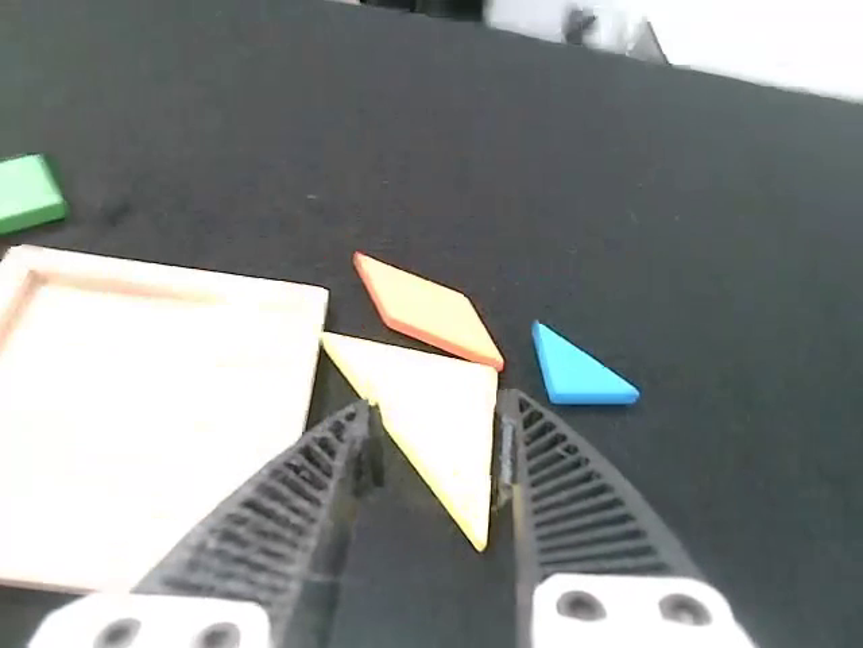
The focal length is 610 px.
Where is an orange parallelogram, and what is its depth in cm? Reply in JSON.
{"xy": [425, 324], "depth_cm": 24.3}
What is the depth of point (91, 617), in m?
0.07
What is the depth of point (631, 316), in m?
0.27
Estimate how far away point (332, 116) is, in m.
0.32
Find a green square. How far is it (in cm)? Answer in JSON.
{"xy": [27, 192], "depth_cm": 24.7}
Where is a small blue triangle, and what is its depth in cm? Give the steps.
Pixel: (580, 371)
Opposite edges: (556, 404), (589, 355)
Size in pixels = sqrt((589 - 556)^2 + (404 - 355)^2) = 59 px
Actual size: about 2.4 cm
Depth = focal length * actual size / size in pixels = 610 * 2.4 / 59 = 24.8 cm
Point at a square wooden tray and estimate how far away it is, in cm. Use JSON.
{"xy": [162, 294], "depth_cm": 23.6}
